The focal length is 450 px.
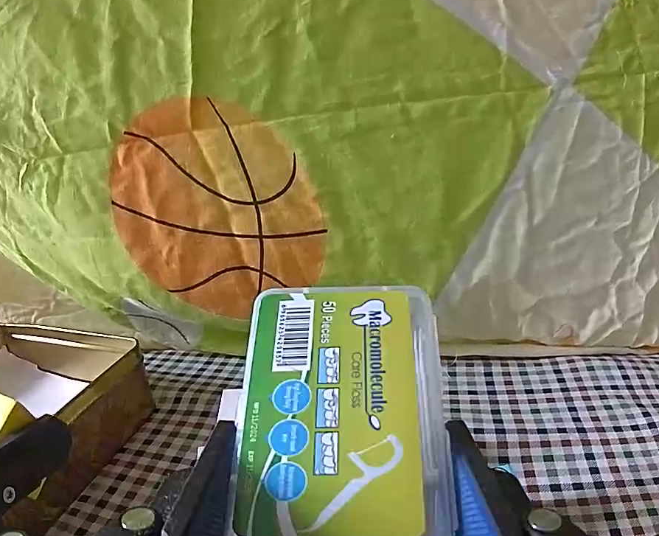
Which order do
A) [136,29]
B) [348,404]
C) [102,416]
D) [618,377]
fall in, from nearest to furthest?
1. [348,404]
2. [102,416]
3. [136,29]
4. [618,377]

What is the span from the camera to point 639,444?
0.22 metres

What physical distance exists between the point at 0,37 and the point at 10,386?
0.29 metres

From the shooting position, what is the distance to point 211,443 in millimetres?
99

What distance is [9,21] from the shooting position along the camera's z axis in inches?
9.94

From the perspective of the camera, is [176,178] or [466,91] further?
[176,178]

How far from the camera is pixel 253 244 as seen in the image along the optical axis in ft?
0.98

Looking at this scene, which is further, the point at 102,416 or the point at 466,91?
the point at 466,91

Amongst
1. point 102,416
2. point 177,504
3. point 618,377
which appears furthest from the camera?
point 618,377

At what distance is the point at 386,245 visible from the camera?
0.973 ft

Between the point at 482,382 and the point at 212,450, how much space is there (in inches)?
10.11

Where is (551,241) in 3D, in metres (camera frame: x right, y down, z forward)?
(0.154, -0.021, 0.290)

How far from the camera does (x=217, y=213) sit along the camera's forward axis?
0.29 m

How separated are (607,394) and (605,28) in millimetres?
262

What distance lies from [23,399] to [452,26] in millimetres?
416

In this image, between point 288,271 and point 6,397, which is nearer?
point 6,397

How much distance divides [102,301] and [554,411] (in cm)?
35.4

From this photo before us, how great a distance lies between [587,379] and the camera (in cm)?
29.2

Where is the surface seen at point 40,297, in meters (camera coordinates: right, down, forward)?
(-0.274, 0.021, 0.366)

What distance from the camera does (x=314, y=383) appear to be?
109mm

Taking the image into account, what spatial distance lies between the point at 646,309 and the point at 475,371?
15.4 cm

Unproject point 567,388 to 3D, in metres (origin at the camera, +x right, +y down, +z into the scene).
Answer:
(0.172, 0.083, 0.286)

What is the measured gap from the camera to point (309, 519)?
3.38 inches
